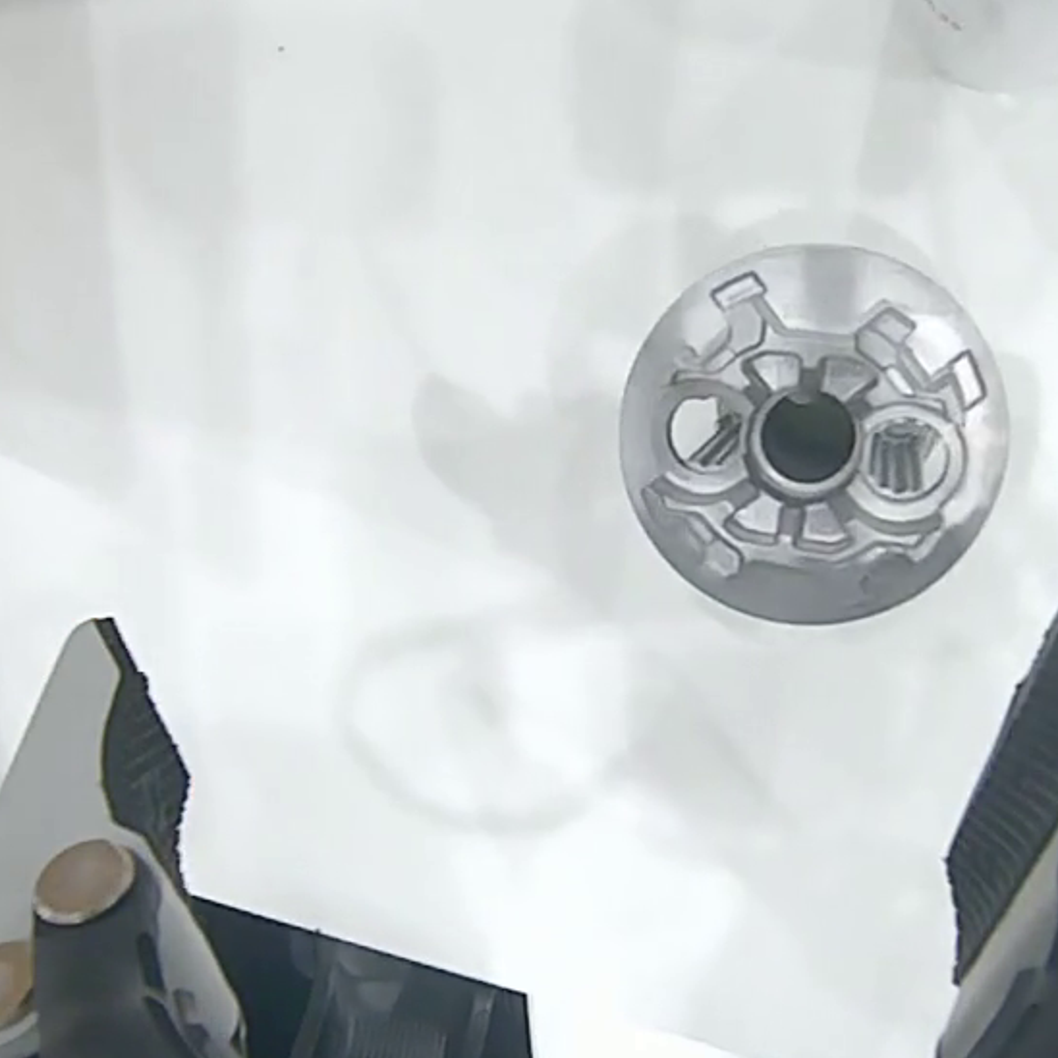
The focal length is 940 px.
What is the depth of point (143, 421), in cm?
24.9
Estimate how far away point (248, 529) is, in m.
0.25
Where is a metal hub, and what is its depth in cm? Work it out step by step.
Position in the image: (817, 429)
Opposite edges: (625, 464), (1002, 406)
Size in pixels = √((1002 − 625)² + (464 − 406)²) = 381 px
Physical size ≈ 5.7 cm
Depth = focal length × physical size ÷ size in pixels = 940 × 5.7 ÷ 381 = 14.1 cm
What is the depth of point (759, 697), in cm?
22.0
